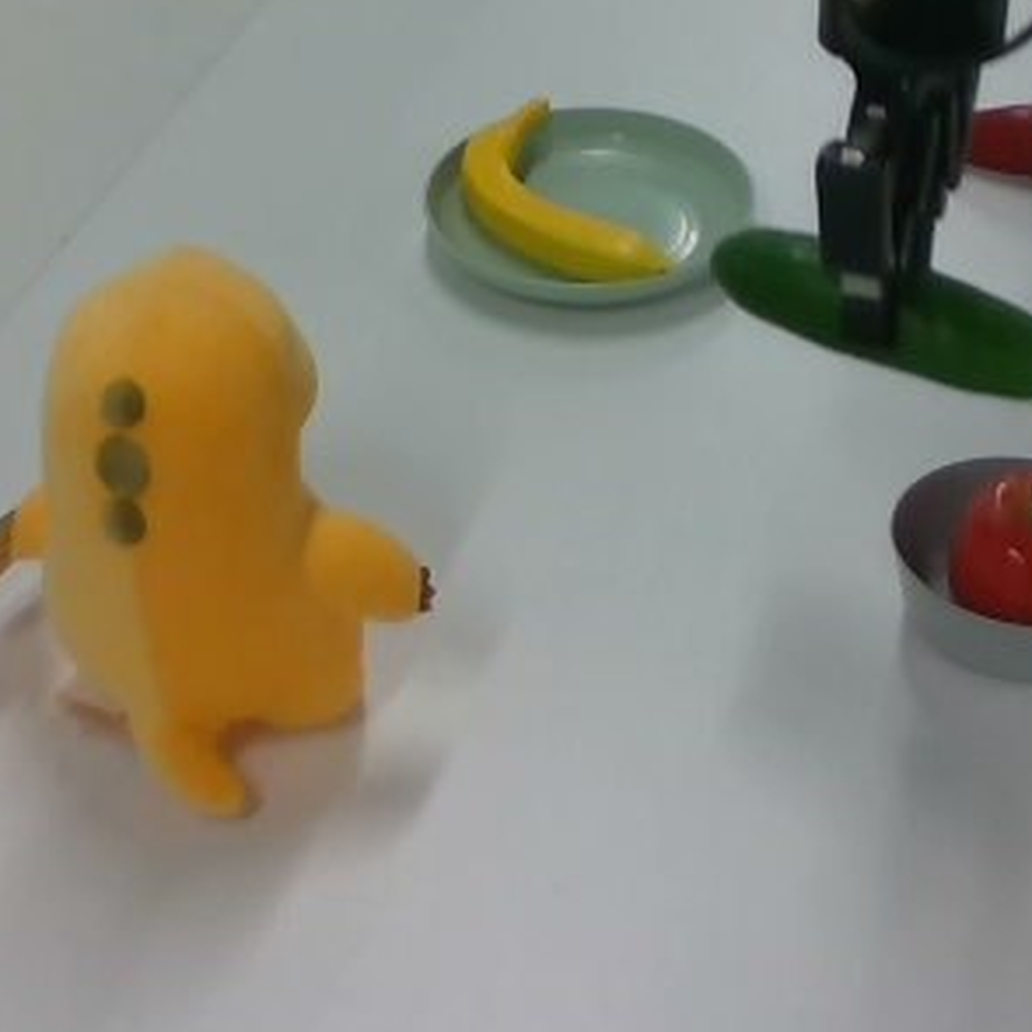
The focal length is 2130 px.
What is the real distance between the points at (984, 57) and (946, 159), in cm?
6.7
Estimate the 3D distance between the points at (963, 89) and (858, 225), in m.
0.116
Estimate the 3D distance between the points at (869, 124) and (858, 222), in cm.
4.0
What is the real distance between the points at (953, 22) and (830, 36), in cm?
5.0
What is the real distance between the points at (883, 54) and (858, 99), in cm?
2.3
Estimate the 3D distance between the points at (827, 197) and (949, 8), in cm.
8.7
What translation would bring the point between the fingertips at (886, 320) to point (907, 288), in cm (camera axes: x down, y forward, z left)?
-1.4, 1.3, -1.3
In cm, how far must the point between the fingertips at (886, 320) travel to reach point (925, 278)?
2.7
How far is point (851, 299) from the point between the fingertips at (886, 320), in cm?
4.3
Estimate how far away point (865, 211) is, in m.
0.846
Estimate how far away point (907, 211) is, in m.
0.874
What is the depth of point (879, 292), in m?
0.888
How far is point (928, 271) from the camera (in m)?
0.936
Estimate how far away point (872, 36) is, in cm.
84.2
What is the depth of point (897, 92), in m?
0.846
